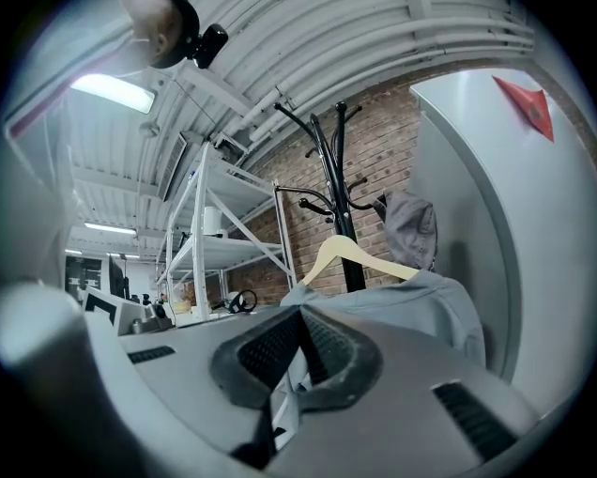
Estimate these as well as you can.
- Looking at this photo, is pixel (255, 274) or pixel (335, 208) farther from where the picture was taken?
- pixel (255, 274)
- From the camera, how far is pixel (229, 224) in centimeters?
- Its depth is about 146.2cm.
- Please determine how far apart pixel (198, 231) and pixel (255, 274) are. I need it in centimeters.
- It's about 85.9cm.
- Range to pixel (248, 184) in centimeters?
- I'd estimate 92.7cm.
